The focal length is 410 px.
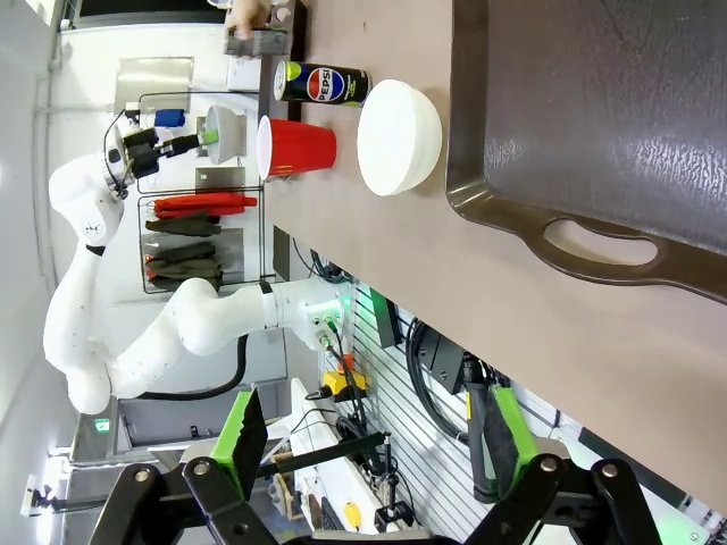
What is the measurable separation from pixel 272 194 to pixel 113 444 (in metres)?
3.514

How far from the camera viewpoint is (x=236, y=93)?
144.78 inches

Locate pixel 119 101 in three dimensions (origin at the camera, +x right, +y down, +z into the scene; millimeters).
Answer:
(-2373, -1715, 3170)

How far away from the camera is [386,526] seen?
0.747 m

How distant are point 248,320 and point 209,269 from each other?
3.292 meters

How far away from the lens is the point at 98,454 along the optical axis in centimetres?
293.2

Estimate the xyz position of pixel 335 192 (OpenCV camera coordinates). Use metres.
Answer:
(-0.051, -0.138, 0.626)

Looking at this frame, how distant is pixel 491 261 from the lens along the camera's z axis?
1.106 feet

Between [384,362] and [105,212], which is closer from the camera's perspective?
[105,212]

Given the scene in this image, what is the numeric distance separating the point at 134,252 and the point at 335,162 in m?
3.690

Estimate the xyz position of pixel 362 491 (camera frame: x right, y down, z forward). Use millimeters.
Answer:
(-13, 468, 841)

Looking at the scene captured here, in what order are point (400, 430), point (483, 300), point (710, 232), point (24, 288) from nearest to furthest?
1. point (710, 232)
2. point (483, 300)
3. point (400, 430)
4. point (24, 288)

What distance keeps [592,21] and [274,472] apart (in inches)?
27.87

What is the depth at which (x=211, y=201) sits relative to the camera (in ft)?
12.021

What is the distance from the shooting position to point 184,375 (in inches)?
165.04

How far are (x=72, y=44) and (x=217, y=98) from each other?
66.84 inches

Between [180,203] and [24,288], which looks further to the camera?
[180,203]

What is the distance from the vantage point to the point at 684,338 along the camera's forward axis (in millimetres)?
187

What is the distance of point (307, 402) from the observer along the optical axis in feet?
3.775

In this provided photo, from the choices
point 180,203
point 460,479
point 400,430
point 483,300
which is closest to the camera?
point 483,300

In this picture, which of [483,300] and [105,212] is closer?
[483,300]

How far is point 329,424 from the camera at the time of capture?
1.038 metres

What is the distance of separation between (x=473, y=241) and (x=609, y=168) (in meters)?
0.151
